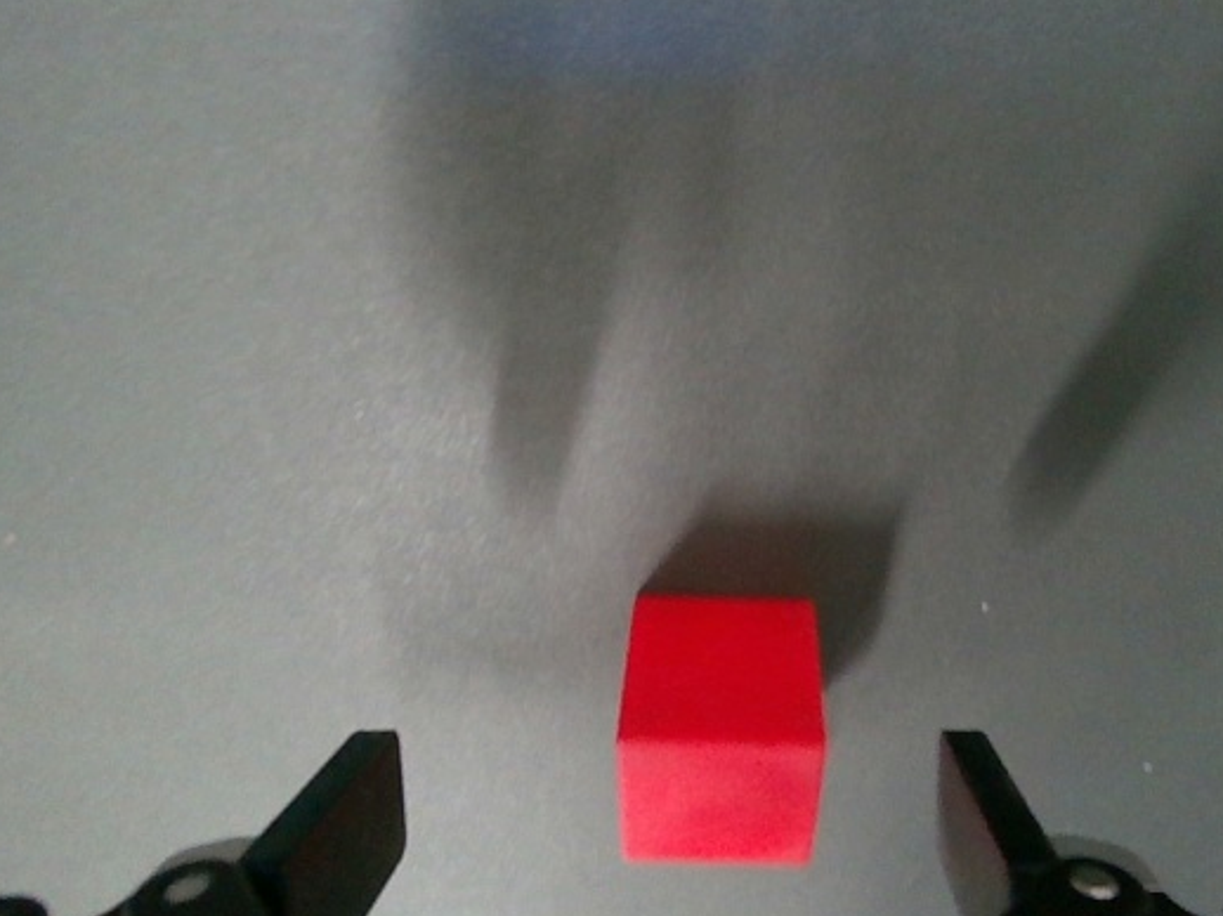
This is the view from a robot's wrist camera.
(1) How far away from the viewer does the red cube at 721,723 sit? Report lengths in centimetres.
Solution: 15.0 cm.
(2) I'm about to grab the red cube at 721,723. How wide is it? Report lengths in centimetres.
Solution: 3.3 cm.
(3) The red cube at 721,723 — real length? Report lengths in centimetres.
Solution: 4.7 cm.
